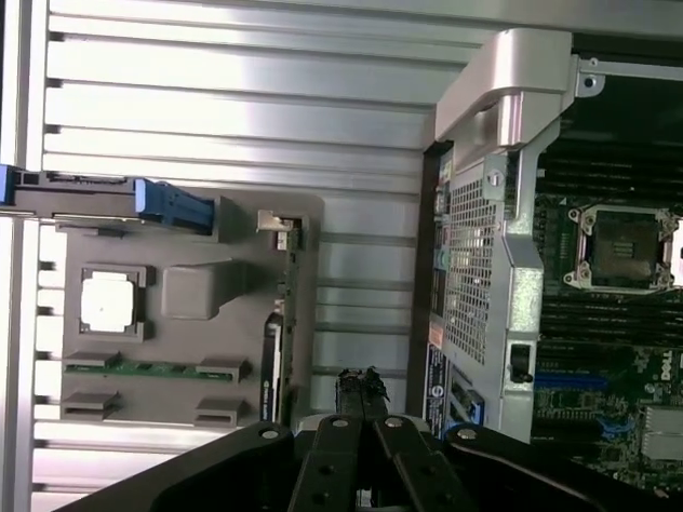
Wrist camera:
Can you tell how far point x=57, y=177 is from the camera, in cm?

Looking through the camera, point x=57, y=177 is about 21.9 centimeters away.

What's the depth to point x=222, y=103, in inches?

Point x=222, y=103 sits 14.7 inches from the camera.

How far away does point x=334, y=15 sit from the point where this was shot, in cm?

Point x=334, y=15 sits 37.6 centimeters from the camera.

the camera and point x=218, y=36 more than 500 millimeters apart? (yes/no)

no

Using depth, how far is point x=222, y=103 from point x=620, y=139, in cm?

Point x=222, y=103 and point x=620, y=139 sit about 34.3 centimeters from each other.

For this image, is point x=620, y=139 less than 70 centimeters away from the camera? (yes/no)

yes

